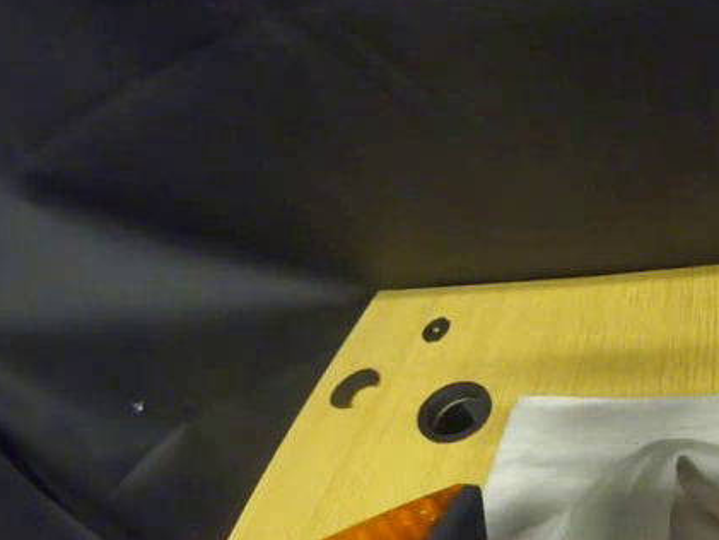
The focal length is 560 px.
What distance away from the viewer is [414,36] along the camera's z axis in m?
0.215

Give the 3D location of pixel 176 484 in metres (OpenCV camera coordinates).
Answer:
(-0.234, 0.259, 0.557)

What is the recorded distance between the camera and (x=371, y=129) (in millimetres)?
277

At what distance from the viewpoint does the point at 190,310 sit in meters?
0.500

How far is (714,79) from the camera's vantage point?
17.6 centimetres

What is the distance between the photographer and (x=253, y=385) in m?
0.536

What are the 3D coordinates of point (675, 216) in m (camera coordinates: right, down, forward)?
(0.173, -0.035, 0.263)

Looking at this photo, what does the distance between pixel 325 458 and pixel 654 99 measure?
315 mm

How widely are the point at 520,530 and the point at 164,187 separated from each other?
343 millimetres

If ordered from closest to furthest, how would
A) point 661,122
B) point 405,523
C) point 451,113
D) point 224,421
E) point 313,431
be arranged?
point 405,523 → point 661,122 → point 451,113 → point 313,431 → point 224,421

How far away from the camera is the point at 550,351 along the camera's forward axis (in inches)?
13.08

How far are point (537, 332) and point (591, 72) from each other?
211mm

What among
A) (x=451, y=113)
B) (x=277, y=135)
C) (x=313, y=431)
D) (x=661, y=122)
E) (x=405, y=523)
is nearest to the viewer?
(x=405, y=523)

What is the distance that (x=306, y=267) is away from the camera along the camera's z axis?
0.443 m

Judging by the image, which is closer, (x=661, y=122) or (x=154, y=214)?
(x=661, y=122)

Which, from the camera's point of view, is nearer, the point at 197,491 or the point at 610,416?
the point at 610,416

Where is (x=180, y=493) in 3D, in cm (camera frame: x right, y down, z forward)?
(-23.3, 27.1, 55.8)

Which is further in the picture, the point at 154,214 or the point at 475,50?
the point at 154,214

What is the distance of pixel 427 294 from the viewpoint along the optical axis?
0.443 m

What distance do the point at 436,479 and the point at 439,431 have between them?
1.51 inches

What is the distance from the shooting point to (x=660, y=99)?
7.76 inches

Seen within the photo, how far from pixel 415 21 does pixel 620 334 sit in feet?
0.796

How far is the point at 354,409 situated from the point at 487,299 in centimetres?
13.6
